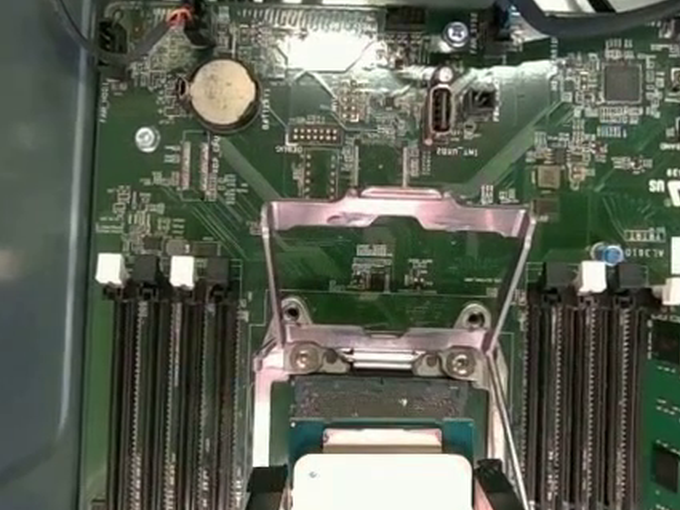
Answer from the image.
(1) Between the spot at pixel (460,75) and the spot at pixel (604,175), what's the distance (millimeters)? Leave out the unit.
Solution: 54
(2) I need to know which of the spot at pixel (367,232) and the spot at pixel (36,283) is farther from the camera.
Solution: spot at pixel (367,232)
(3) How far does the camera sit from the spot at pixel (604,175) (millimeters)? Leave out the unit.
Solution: 193
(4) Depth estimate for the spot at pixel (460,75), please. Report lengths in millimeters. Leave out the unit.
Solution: 194
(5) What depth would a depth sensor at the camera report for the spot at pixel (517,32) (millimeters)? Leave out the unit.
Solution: 194
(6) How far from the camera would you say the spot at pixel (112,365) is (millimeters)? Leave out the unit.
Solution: 190
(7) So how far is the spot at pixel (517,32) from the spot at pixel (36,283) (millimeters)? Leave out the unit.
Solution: 158
